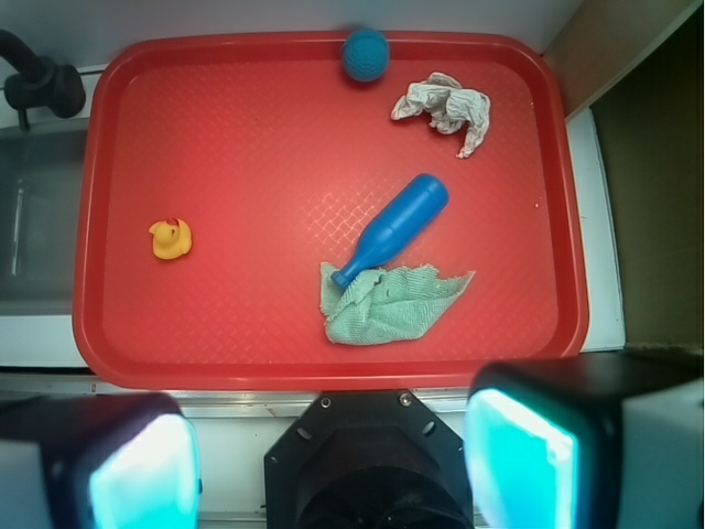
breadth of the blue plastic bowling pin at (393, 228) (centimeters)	3.3
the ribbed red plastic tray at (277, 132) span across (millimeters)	419
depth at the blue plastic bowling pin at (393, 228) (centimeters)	27.7
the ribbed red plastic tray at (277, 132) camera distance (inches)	12.3
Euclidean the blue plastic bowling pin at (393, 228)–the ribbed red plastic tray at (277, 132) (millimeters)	134
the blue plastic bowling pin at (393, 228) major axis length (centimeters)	11.4
